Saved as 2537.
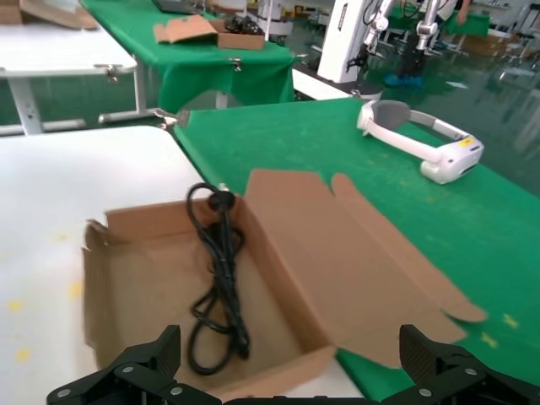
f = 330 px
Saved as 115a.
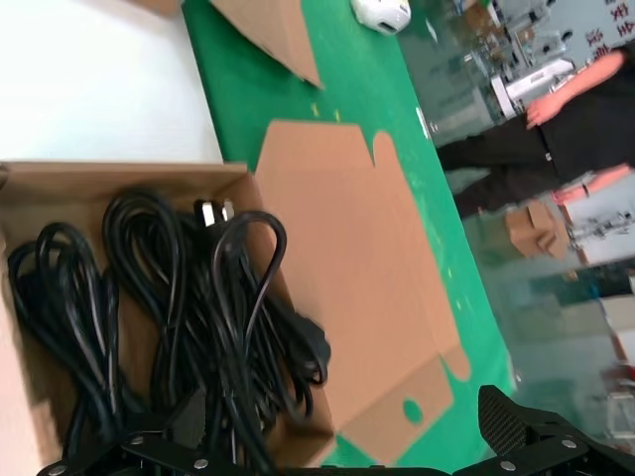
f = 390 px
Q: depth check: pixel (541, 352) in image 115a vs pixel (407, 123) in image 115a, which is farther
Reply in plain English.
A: Of pixel (541, 352) in image 115a and pixel (407, 123) in image 115a, the one farther from the camera is pixel (541, 352) in image 115a.
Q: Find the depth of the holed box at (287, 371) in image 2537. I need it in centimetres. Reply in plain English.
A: The holed box at (287, 371) in image 2537 appears at a camera distance of 27.8cm.
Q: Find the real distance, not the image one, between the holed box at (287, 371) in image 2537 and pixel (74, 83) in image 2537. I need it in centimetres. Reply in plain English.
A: The straight-line distance between the holed box at (287, 371) in image 2537 and pixel (74, 83) in image 2537 is 286.5cm.
